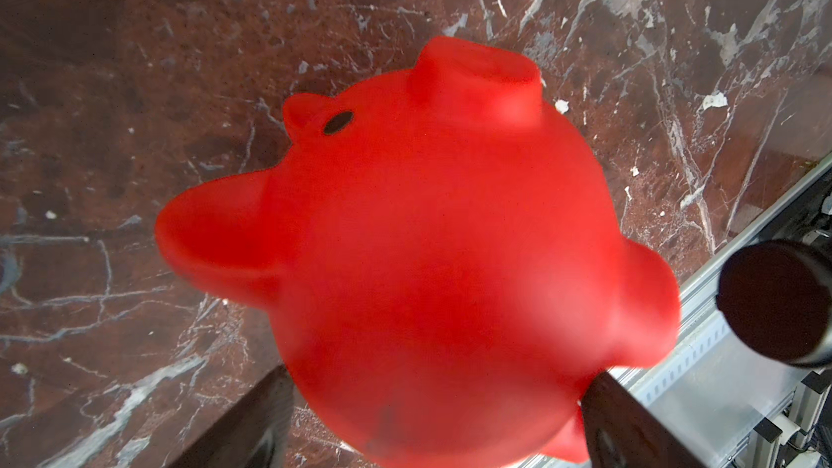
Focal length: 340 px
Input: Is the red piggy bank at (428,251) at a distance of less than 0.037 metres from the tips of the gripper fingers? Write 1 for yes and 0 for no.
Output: 0
